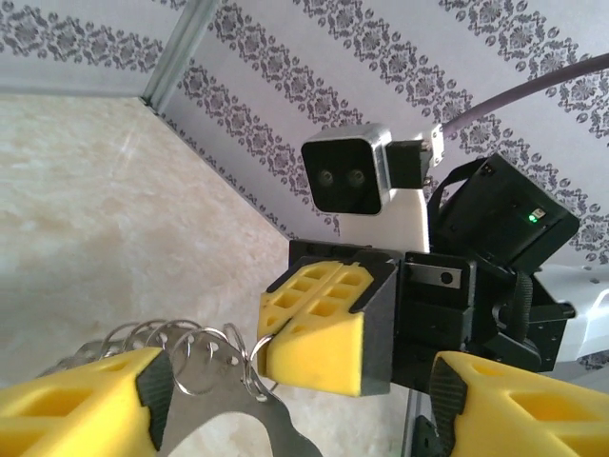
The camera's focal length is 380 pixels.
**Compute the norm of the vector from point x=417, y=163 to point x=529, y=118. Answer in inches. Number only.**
20.7

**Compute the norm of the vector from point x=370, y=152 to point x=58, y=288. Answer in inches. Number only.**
12.9

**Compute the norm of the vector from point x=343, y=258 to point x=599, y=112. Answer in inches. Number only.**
22.6

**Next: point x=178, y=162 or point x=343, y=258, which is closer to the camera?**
point x=343, y=258

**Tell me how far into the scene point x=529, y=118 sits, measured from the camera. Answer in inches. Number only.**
22.8

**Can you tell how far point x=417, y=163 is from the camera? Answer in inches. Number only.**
6.9

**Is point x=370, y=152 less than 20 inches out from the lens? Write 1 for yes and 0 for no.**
1

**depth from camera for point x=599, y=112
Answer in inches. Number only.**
21.6

